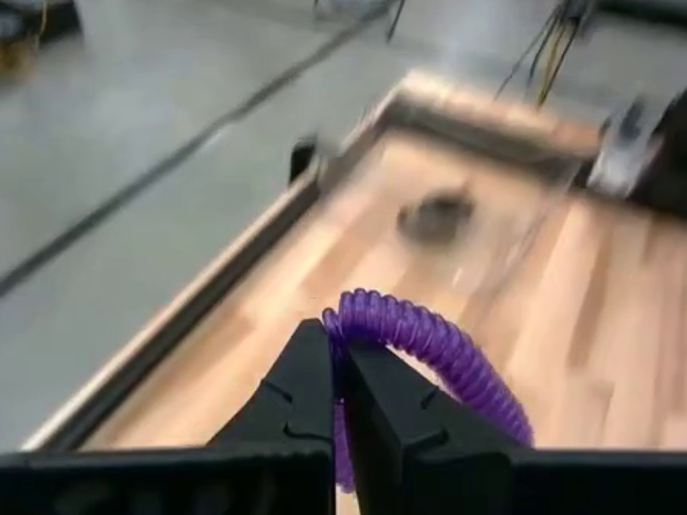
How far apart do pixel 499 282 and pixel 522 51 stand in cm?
284.6

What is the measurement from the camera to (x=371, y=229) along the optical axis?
608 millimetres

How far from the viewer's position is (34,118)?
225.2 cm

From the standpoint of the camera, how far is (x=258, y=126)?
230.2 centimetres

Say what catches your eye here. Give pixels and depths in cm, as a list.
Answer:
- coil (341, 321): 10.0 cm

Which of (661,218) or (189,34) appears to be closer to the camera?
(661,218)

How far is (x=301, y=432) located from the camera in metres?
0.062

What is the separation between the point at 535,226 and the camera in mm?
634

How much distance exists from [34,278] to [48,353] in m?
0.334

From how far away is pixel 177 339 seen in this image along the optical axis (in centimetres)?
47.4

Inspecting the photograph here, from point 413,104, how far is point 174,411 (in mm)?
588

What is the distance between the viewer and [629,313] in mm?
549

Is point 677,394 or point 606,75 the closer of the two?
point 677,394

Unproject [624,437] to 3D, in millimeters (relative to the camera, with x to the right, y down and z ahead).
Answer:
(241, 156, 449)

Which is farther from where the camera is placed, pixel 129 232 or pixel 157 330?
pixel 129 232

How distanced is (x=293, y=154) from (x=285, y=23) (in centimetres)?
277.9

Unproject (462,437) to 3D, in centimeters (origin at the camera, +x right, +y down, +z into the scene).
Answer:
(1.5, 2.2, 6.3)

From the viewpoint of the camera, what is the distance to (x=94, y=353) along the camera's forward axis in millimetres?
1417
